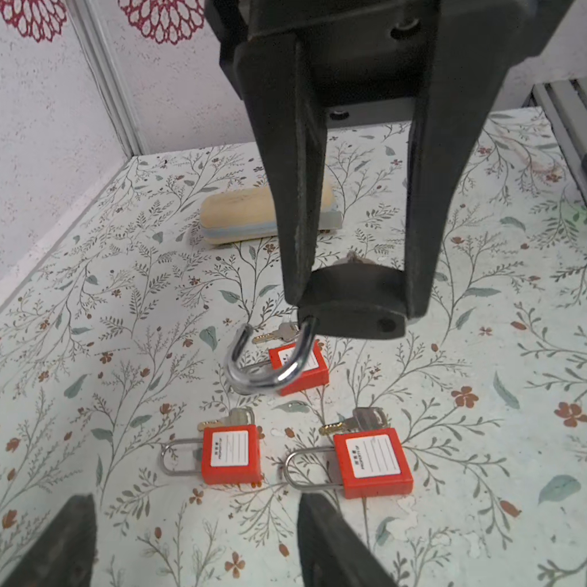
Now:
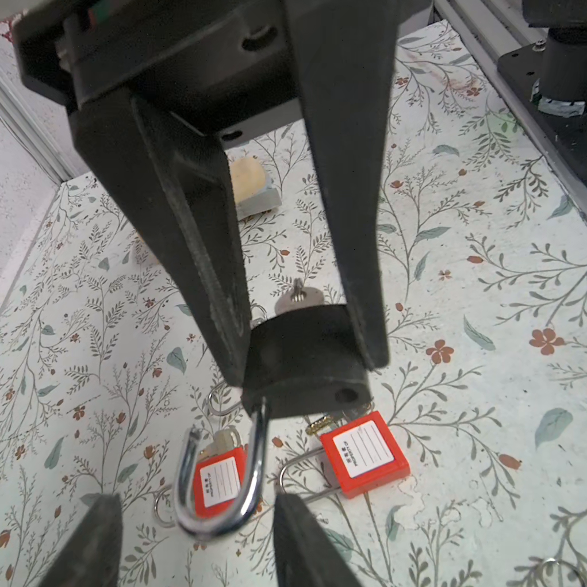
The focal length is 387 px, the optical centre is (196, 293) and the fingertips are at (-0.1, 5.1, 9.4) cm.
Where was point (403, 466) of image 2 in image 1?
[407, 482]
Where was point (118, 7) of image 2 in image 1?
out of view
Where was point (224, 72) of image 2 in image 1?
[368, 49]
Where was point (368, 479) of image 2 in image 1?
[371, 484]
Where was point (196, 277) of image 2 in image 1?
[295, 200]
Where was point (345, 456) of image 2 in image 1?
[354, 458]
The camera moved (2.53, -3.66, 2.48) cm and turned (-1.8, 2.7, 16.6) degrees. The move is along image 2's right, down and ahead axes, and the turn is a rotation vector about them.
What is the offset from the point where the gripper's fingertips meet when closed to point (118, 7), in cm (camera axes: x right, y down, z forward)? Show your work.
In image 1: out of view, so can't triangulate
Estimated depth ~ 8.4 cm
Right of the camera ~ -1.7 cm
Down from the camera ~ -5.8 cm
From the fingertips = (right, down, depth) - fingertips = (-1.7, -5.8, 8.4) - (-0.1, 5.1, 9.4) = (-1.6, -10.9, -1.0) cm
Is that point where the fingertips would close? no
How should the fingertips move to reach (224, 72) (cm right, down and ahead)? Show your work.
In image 1: (368, 49)
Lens distortion: small
Corrected for the turn = (368, 49) rotated by (1.8, -2.7, -16.6) degrees = (272, -1)
Parallax in y = -1 - 72 = -73 px
Pixels from centre = -1 - 293 = -294 px
Depth = (focal length * move down - pixels from centre * move ahead) / parallax = (387 * (-3.66) - (-294) * 2.48) / (-73) = (-1416.42 - (-729.12)) / (-73) = -687.3 / (-73) = 9.4 cm
Right of the camera ~ 0.7 cm
Down from the camera ~ -5.1 cm
From the fingertips = (right, down, depth) - fingertips = (0.7, -5.1, 9.4) - (-0.1, 5.1, 9.4) = (0.8, -10.2, 0.0) cm
Is that point where the fingertips would close? no
